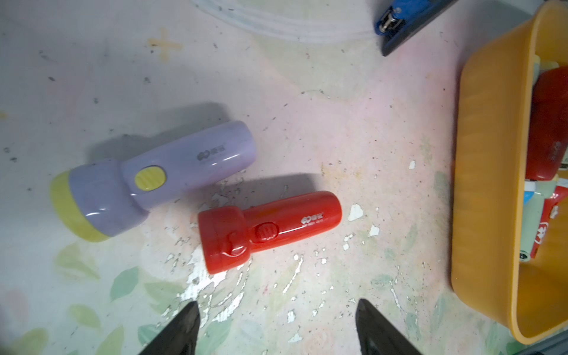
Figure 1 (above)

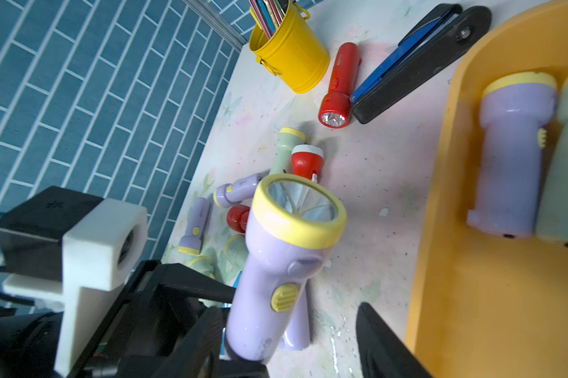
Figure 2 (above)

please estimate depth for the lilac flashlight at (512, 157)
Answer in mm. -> about 179 millimetres
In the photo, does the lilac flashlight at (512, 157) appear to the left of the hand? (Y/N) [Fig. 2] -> N
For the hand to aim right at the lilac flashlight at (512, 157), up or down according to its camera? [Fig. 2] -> up
